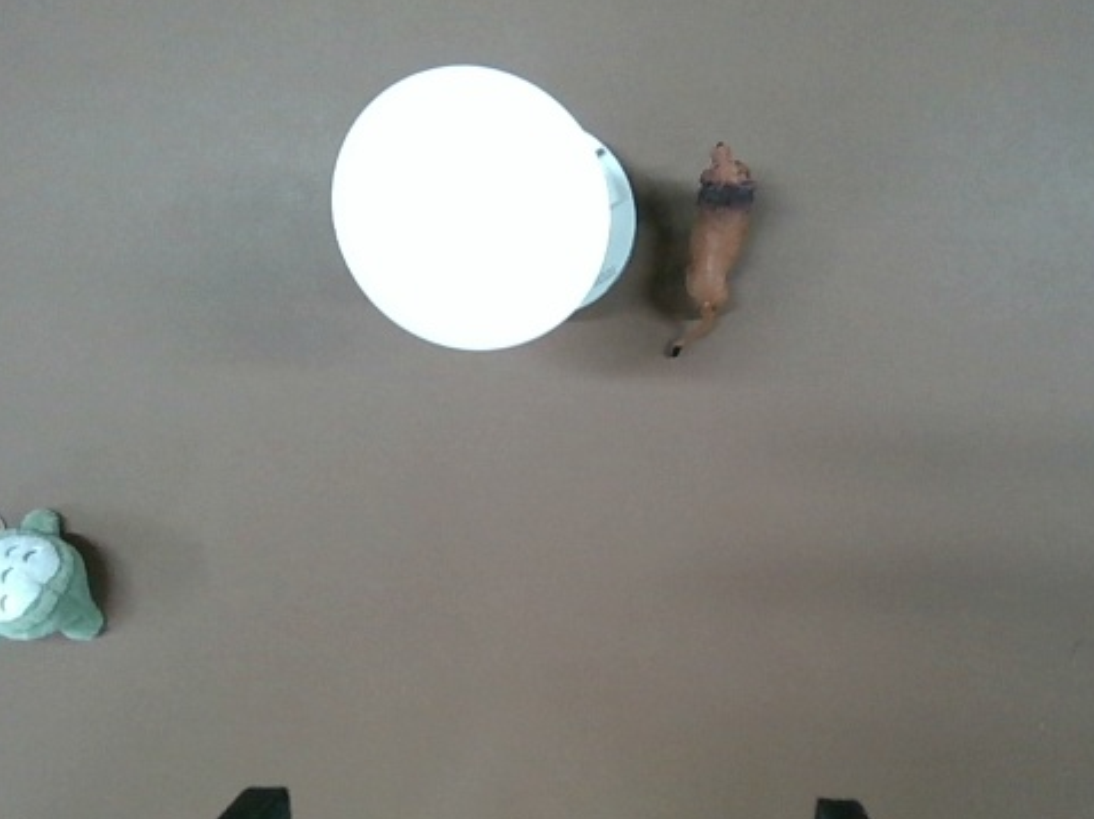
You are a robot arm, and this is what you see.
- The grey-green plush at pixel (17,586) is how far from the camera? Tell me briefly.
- Roughly 23.5 inches.
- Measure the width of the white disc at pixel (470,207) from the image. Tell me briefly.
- Maybe 4.6 inches.
